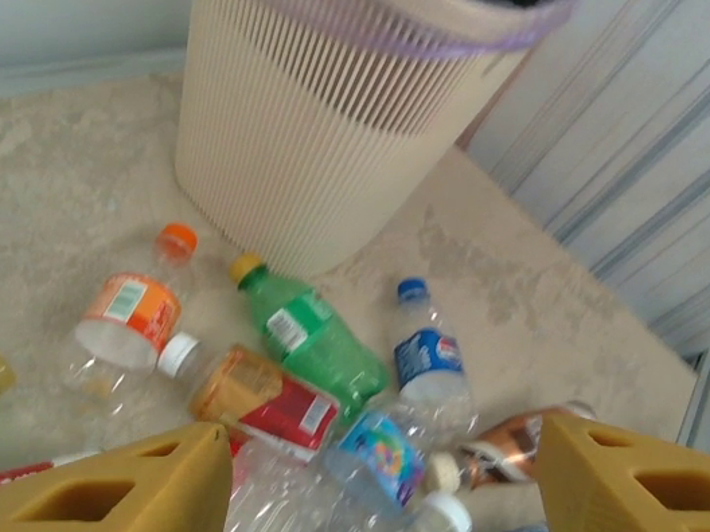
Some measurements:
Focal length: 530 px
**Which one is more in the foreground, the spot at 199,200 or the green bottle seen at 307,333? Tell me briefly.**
The green bottle seen at 307,333, it seems.

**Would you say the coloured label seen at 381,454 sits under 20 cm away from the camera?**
No.

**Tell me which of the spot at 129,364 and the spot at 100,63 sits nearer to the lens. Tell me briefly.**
the spot at 129,364

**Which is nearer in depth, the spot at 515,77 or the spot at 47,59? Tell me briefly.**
The spot at 47,59, I think.

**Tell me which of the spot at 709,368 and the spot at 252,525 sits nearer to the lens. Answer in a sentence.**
The spot at 252,525 is nearer the lens.

